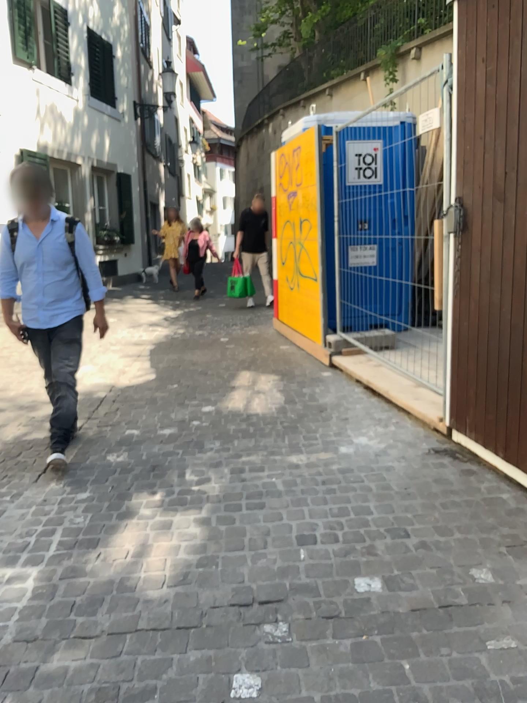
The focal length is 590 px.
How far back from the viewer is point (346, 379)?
16.2 feet

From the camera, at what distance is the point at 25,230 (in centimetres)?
340

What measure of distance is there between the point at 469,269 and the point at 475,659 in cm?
180

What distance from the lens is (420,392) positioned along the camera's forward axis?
4.14 m

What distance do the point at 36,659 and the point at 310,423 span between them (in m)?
2.34

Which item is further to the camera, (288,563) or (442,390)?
(442,390)

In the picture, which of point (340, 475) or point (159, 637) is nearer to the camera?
point (159, 637)

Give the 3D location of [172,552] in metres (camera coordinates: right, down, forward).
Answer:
(-0.38, 0.83, 2.44)

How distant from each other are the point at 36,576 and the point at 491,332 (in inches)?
89.4

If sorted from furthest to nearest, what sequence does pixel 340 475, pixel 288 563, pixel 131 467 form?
pixel 131 467 → pixel 340 475 → pixel 288 563

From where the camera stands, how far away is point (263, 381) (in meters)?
4.98

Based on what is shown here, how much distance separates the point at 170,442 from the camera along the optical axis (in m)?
3.69

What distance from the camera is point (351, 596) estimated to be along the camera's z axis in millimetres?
2098

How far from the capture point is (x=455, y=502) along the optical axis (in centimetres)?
273

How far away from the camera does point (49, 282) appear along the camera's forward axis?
3.42 metres

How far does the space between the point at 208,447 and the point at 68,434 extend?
824 millimetres

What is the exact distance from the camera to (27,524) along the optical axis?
8.94 ft

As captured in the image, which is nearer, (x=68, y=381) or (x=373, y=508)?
(x=373, y=508)

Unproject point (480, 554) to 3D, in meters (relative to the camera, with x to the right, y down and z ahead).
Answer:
(0.84, 0.80, 2.31)

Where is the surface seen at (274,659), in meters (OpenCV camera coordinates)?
(0.03, 0.95, 1.82)

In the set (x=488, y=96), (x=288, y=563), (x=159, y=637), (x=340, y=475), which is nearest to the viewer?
(x=159, y=637)

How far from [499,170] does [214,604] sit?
85.6 inches

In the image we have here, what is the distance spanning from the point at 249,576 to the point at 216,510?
56 cm
